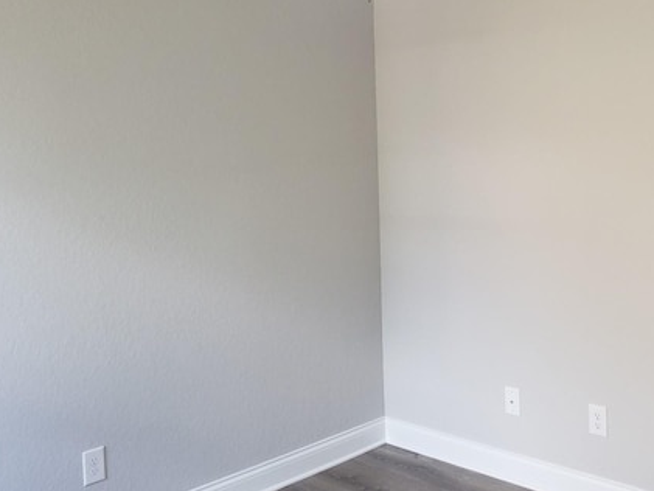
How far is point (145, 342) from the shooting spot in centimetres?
288

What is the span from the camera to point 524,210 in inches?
120

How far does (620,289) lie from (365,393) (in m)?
1.40

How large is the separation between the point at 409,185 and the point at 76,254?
1530mm

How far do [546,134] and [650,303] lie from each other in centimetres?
77

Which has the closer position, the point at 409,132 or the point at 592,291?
the point at 592,291

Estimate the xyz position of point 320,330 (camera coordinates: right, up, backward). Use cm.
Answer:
(-3, -38, -346)

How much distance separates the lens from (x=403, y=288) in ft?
11.8

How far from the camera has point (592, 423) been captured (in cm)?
292

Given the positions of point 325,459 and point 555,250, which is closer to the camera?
point 555,250

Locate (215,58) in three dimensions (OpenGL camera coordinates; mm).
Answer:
(-439, 739, -2998)

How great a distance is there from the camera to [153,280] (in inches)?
114

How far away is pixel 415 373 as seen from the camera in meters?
3.59

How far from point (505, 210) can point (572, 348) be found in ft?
2.05

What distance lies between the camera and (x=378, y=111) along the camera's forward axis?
3.61 metres

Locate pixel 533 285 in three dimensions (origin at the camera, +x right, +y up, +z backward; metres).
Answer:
(0.85, -0.16, -3.05)

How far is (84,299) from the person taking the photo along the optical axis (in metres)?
2.71

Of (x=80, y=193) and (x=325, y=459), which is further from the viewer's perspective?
(x=325, y=459)

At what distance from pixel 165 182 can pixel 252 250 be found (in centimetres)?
49

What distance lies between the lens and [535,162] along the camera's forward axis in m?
3.00

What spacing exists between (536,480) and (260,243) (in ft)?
4.99
